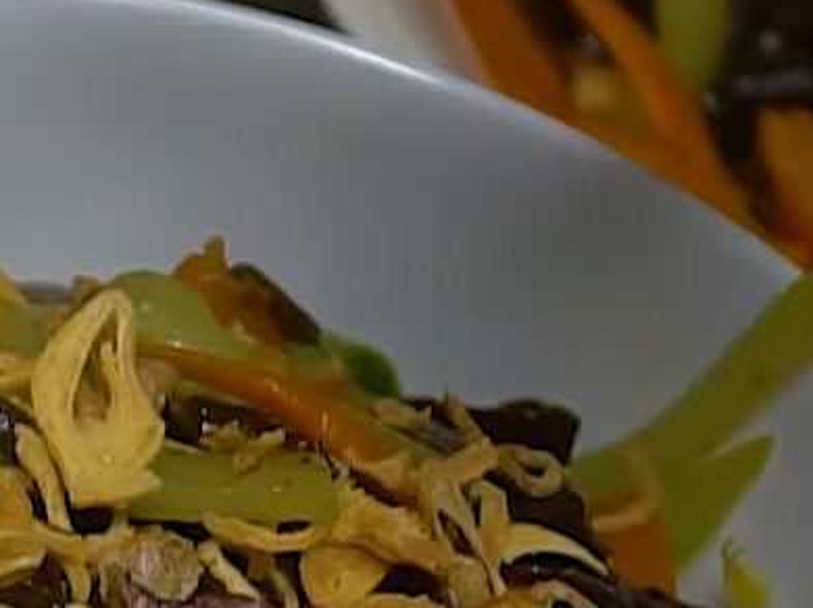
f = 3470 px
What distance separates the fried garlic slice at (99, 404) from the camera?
About 12.1 inches
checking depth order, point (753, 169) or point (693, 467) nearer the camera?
Point (693, 467)
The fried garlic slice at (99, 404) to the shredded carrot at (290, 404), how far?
About 0.9 inches
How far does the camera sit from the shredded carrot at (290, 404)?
About 12.6 inches
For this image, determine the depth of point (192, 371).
About 12.7 inches
